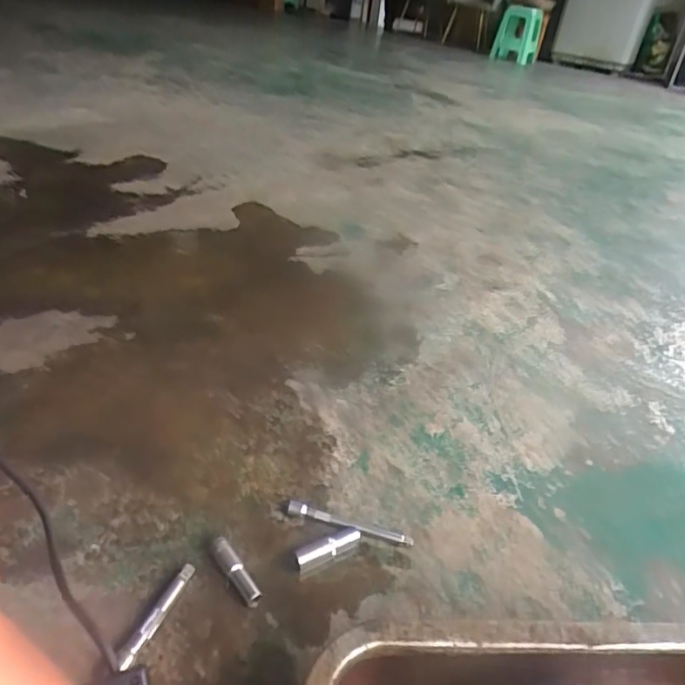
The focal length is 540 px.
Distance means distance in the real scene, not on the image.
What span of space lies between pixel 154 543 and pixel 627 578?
540 millimetres

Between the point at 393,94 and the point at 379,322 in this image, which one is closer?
the point at 379,322

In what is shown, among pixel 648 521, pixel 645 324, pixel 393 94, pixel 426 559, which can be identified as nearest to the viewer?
pixel 426 559

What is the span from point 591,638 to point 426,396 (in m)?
0.447

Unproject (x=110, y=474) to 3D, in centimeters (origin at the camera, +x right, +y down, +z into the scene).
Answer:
(-29.2, 16.6, 68.4)

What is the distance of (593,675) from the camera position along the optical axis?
473 millimetres

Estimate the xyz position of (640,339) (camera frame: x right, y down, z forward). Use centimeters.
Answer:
(57.4, -0.6, 104.8)

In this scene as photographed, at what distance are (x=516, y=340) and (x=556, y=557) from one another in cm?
46.9

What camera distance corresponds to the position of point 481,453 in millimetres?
772

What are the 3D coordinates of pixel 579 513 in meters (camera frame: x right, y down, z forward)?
(0.305, 0.220, 0.697)

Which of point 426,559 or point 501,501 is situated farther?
point 501,501

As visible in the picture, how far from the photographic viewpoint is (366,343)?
3.058ft

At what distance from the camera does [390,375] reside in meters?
0.901

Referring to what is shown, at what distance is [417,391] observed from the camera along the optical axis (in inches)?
34.37

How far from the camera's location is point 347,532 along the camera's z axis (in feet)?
2.042

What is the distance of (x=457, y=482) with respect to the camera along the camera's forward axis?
71.9cm

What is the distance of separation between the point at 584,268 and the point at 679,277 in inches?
8.79

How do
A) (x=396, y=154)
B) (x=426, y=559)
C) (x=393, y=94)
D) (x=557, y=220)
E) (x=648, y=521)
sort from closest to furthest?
1. (x=426, y=559)
2. (x=648, y=521)
3. (x=557, y=220)
4. (x=396, y=154)
5. (x=393, y=94)

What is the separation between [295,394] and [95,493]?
0.298 meters

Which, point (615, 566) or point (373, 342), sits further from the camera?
point (373, 342)

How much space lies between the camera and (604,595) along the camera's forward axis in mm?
613

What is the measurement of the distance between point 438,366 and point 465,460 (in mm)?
208

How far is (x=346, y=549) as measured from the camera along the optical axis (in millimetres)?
617
